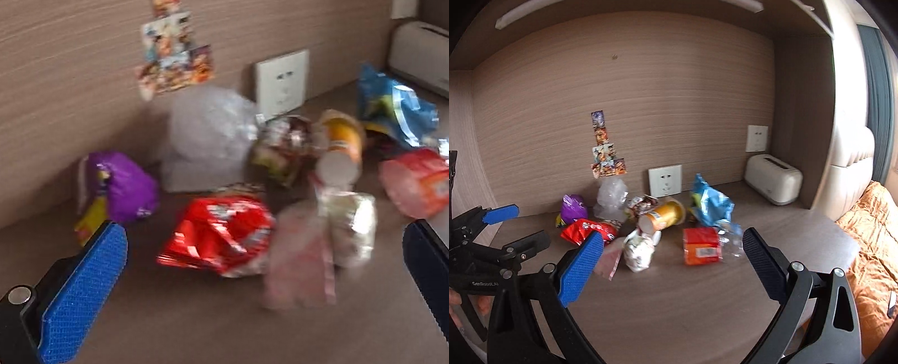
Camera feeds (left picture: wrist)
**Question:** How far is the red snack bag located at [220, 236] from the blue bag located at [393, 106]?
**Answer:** The blue bag located at [393, 106] lies at a distance from the red snack bag located at [220, 236] of about 22.7 cm.

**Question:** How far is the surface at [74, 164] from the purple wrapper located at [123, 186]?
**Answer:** The purple wrapper located at [123, 186] lies at a distance from the surface at [74, 164] of about 10.1 cm.

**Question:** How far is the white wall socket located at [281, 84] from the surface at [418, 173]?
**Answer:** The surface at [418, 173] lies at a distance from the white wall socket located at [281, 84] of about 20.9 cm.

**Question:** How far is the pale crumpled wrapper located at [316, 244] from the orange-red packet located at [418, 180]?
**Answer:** The orange-red packet located at [418, 180] lies at a distance from the pale crumpled wrapper located at [316, 244] of about 12.0 cm.

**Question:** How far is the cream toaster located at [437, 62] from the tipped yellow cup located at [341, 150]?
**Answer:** The tipped yellow cup located at [341, 150] lies at a distance from the cream toaster located at [437, 62] of about 33.3 cm.

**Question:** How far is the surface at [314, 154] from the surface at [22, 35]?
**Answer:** The surface at [22, 35] lies at a distance from the surface at [314, 154] of about 27.8 cm.

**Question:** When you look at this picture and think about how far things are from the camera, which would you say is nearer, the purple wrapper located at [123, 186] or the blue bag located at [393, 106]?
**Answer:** Depth-wise, of the purple wrapper located at [123, 186] and the blue bag located at [393, 106], the nearer is the purple wrapper.

